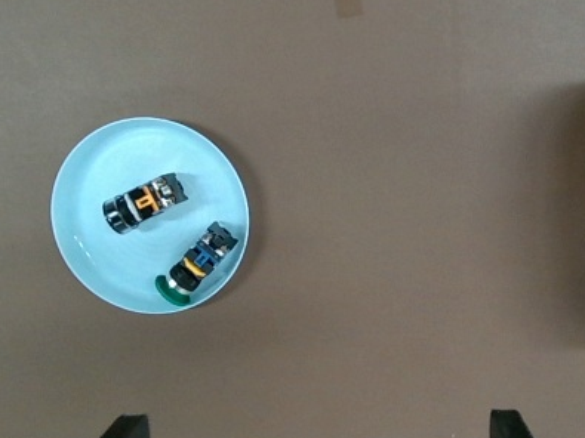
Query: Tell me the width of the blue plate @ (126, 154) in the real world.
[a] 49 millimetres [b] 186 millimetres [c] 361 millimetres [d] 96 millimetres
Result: [b] 186 millimetres
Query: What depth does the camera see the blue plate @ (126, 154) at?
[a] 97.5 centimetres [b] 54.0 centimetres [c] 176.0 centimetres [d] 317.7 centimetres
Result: [b] 54.0 centimetres
